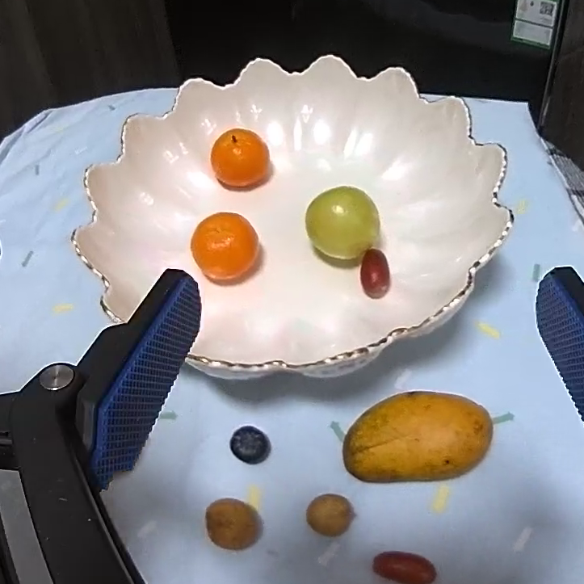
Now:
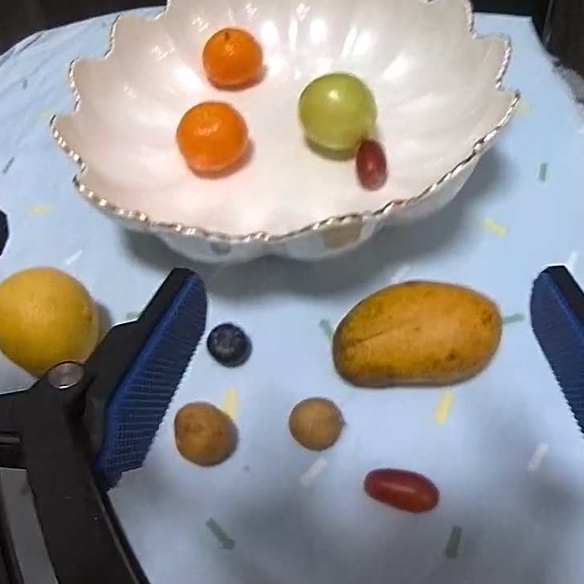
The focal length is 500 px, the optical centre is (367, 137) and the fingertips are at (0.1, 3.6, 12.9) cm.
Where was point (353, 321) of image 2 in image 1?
[361, 429]
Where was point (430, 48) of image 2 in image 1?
[429, 150]
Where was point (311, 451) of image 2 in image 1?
[326, 537]
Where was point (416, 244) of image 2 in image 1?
[418, 350]
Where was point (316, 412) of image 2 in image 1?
[330, 507]
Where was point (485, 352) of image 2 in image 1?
[476, 456]
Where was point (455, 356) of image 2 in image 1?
[450, 462]
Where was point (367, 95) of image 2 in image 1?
[371, 207]
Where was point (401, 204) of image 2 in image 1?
[403, 332]
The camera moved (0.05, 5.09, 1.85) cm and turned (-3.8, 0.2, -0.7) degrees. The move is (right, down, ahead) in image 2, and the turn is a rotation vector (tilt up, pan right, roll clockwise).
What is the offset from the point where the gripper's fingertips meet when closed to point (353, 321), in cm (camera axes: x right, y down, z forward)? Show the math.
In image 1: (361, 429)
Lens distortion: too large to triangulate
Estimated depth ≈ 21.2 cm
Right of the camera ≈ -0.6 cm
Down from the camera ≈ 8.2 cm
From the fingertips = (right, down, depth) − fingertips = (-0.6, 8.2, 21.2) − (0.1, 3.6, 12.9) = (-0.7, 4.6, 8.3) cm
If I closed now, would that point be between the fingertips? no
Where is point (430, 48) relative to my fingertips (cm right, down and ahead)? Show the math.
In image 1: (429, 150)
Lens distortion: small
With the camera's turn undone = (429, 150) rotated by (3.8, -0.2, 0.7) degrees = (427, 118)
Disparity in y = 118 − 48 = 70 px
Pixels from centre = 118 − 137 = -19 px
Depth = (focal length × move down − pixels from centre × move ahead) / disparity = (500 × 5.09 − (-19) × 1.85) / 70 = (2545 − (-35.15)) / 70 = 2580.15 / 70 = 36.9 cm
Right of the camera ≈ 4.7 cm
Down from the camera ≈ -6.8 cm
From the fingertips = (right, down, depth) − fingertips = (4.7, -6.8, 36.9) − (0.1, 3.6, 12.9) = (4.6, -10.4, 24.0) cm
If I closed now, would that point be between the fingertips? no
